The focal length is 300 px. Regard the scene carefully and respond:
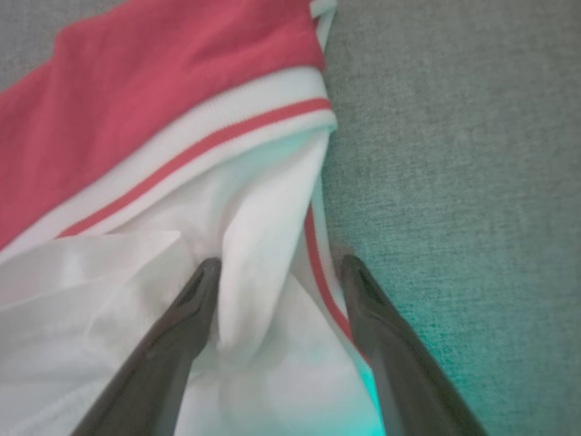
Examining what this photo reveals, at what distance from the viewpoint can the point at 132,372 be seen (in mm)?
59

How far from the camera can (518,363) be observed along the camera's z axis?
0.307ft

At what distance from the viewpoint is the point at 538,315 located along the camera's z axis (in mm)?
94

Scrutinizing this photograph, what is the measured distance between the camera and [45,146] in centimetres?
9.9

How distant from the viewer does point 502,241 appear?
0.097 m

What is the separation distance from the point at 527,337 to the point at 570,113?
0.073m

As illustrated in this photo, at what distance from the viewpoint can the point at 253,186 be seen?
0.309 ft

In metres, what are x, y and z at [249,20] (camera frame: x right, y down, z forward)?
(-0.012, -0.059, 0.093)

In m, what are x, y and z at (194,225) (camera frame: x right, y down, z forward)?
(-0.032, 0.003, 0.097)

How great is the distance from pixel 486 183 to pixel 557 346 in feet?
0.185

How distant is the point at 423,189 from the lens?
0.330ft

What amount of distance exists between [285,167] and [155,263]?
52mm

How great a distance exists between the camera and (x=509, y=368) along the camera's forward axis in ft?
0.307

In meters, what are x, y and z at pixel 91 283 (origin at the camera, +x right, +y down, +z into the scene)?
(-0.067, 0.022, 0.096)

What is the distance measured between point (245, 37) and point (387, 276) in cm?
8.6

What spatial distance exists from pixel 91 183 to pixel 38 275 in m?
0.039

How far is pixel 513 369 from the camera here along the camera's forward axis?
9.4cm

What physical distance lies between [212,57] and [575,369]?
14.9 cm
